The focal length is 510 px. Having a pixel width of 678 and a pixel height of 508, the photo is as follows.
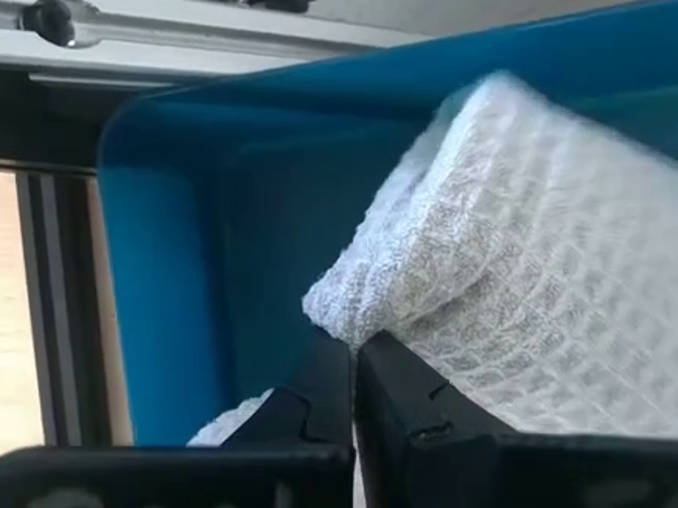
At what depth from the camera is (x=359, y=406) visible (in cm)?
8.9

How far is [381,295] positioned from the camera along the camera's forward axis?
0.104 meters

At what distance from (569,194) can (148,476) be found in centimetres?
12.1

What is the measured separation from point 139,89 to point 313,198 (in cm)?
7.9

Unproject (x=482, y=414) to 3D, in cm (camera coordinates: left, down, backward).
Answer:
(-1.9, 2.1, -6.8)

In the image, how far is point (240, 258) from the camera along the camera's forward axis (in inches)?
7.71

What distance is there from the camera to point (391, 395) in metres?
0.073

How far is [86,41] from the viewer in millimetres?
102

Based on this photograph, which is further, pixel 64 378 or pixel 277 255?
pixel 64 378

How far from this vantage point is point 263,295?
195 millimetres

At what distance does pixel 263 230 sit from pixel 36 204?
109mm

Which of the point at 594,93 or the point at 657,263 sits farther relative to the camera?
the point at 594,93

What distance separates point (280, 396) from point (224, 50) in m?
0.087

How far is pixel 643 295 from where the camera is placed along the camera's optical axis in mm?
135

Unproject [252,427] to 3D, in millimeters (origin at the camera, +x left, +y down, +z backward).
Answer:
(11, 22, -61)

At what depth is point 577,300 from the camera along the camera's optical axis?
0.420 feet

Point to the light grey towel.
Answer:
[335, 309]

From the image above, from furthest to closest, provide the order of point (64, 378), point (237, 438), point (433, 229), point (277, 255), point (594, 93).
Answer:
point (64, 378) → point (277, 255) → point (594, 93) → point (433, 229) → point (237, 438)
